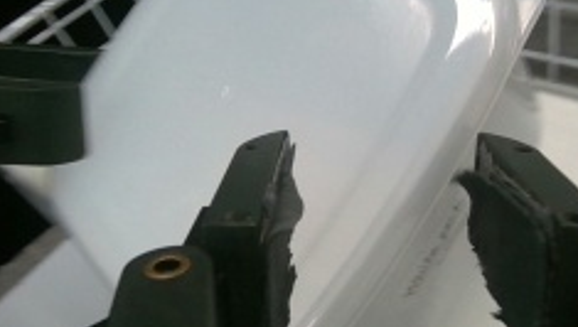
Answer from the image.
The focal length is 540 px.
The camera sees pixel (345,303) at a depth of 6.7 in.
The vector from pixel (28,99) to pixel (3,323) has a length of 15.8 in.
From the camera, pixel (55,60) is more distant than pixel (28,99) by 1.9 in.
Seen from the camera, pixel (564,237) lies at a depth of 2.5 in.
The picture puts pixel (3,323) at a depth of 19.5 in.
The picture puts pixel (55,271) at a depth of 20.3 in.
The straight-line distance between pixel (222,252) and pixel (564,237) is 1.7 in.
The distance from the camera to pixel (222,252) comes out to 2.9 in.
